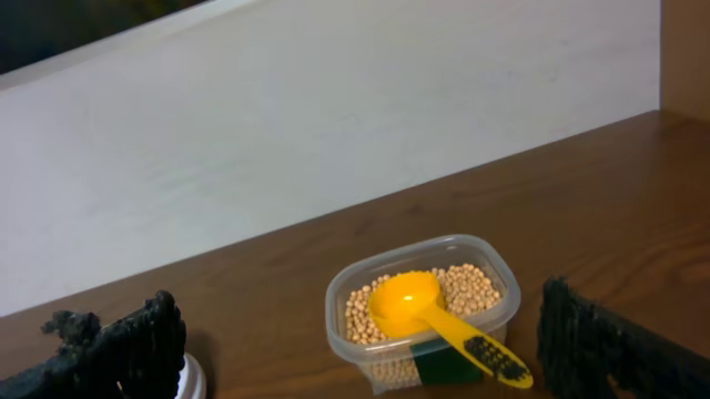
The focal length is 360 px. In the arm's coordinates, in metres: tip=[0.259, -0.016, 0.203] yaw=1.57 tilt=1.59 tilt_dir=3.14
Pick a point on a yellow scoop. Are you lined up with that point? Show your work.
Yellow scoop: pixel (405, 305)
Going straight down, the gripper lands: below the image
Gap right in the image ~ -0.001 m
Gap up in the image ~ 0.189 m
Image right, in the arm's axes = (cos(yaw), sin(yaw)) = (cos(1.57), sin(1.57)) = (0.001, 1.000)
Image up, in the arm's axes = (-sin(yaw), cos(yaw)) = (-1.000, 0.001)
Move = gap right * image right + gap up * image up = -0.001 * (0.001, 1.000) + 0.189 * (-1.000, 0.001) = (-0.189, -0.001) m
Target = tip + move = (0.259, -0.016) + (-0.189, -0.001) = (0.070, -0.017) m
Length of the move = sqrt((-0.189)**2 + (-0.001)**2) = 0.189 m
Lined up (within 0.02 m)? 0.189 >= 0.02, so no
